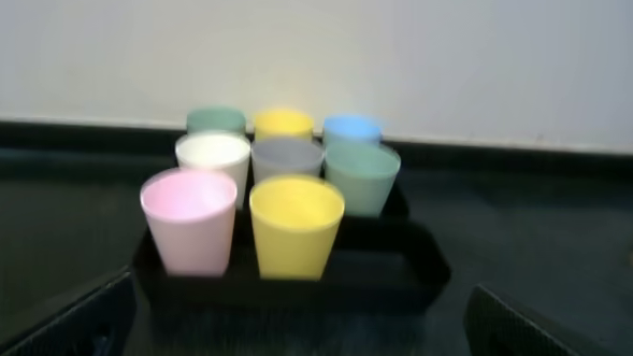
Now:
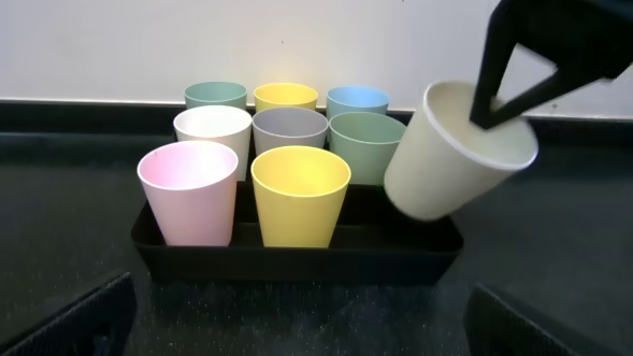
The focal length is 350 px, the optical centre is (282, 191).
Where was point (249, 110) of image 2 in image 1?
[248, 135]
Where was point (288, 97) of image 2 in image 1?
[286, 125]
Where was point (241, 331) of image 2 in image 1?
out of view
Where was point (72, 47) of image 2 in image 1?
[78, 72]
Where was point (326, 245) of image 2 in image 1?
[319, 277]
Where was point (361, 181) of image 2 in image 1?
[355, 212]
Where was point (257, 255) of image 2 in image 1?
[253, 286]
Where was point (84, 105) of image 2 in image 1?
[87, 127]
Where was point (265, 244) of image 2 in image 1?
[261, 274]
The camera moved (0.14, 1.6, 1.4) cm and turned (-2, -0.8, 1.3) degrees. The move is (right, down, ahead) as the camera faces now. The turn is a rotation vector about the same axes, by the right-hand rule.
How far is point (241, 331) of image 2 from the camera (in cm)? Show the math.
Match in image 1: out of view, so can't triangulate
Estimated depth ≈ 24.4 cm
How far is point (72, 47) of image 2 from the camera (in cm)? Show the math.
Match in image 1: (78, 72)
Lens distortion: small
Without the rotation = (78, 72) rotated by (2, 0.8, -1.3) degrees = (79, 64)
Disparity in y = 64 − 47 = 17 px
Pixels from centre = 64 − 191 = -127 px
Depth = (focal length × move down − pixels from centre × move ahead) ÷ disparity = (350 × 1.6 − (-127) × 1.4) ÷ 17 = (560 − (-177.8)) ÷ 17 = 737.8 ÷ 17 = 43.4 cm
